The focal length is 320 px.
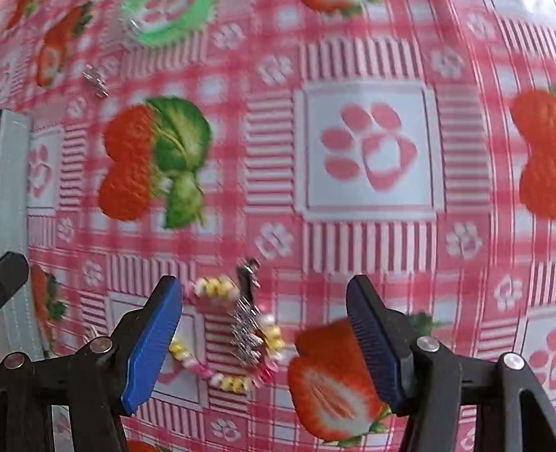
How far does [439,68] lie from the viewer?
140 millimetres

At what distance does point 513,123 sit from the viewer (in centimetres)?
13.1

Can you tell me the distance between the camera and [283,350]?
16.0cm

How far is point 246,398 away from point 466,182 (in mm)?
168

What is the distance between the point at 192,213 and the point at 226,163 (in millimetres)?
34

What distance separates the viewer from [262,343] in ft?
0.513

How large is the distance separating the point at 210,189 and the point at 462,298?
0.481 feet

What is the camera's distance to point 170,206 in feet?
0.579

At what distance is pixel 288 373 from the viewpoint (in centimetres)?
16.0

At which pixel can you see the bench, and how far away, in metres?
(375, 66), 0.148 metres

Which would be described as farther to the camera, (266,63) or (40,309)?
(40,309)

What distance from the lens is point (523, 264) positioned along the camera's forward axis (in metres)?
0.131

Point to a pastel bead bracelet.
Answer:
[230, 335]

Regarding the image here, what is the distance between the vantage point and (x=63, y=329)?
0.664 ft

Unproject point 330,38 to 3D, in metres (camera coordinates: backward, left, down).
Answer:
(-0.153, -0.031, -0.103)

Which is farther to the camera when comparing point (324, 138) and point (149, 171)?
point (149, 171)

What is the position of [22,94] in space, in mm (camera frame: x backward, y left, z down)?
(-221, 256, -126)

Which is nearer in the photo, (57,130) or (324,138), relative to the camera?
(324,138)

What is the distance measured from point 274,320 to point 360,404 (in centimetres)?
6.8
